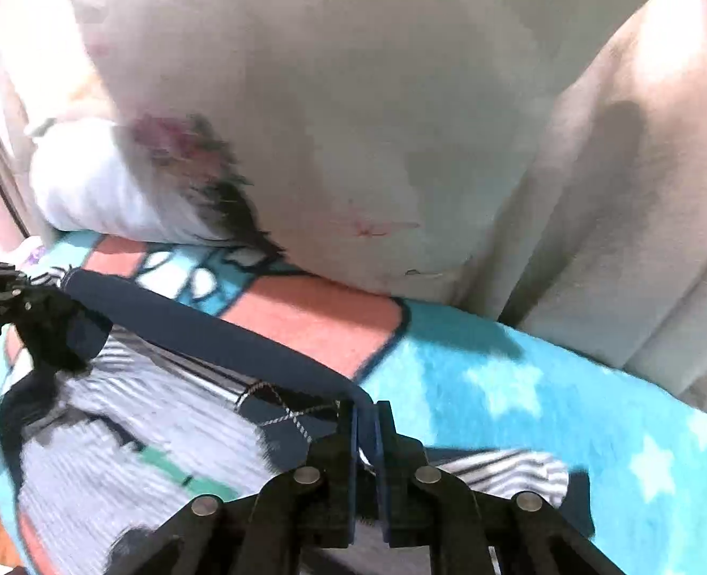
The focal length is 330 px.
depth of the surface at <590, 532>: 132 mm.
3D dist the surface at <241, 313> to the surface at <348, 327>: 95 mm.
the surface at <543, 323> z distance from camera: 224 mm.
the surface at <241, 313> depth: 277 mm.
